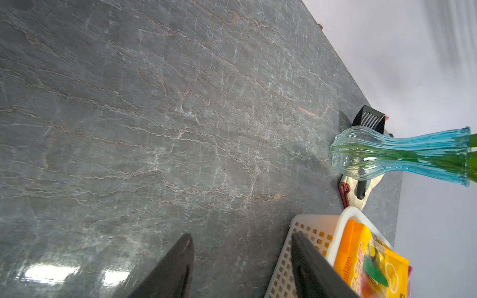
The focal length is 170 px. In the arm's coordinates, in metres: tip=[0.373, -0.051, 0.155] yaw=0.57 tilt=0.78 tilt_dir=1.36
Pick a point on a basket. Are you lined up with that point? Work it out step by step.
Basket: at (313, 222)
Going straight down, the gripper lands at: (177, 195)
Error right in the picture ≈ 0.195 m
Error up in the picture ≈ -0.054 m
Picture right, in the arm's axes = (cos(yaw), sin(yaw)) = (cos(0.57), sin(0.57)) = (0.842, 0.540)
Picture up, in the arm's axes = (-sin(yaw), cos(yaw)) = (-0.540, 0.842)
Move = error right · picture right + error up · picture up = 0.195 · (0.842, 0.540) + (-0.054) · (-0.540, 0.842) = (0.193, 0.060) m
Target = tip + move = (0.373, -0.051) + (0.193, 0.060) = (0.566, 0.009) m
Length of the move = √(0.193² + 0.060²) = 0.202 m
Lined up (within 0.02 m)? 0.202 ≥ 0.02, so no
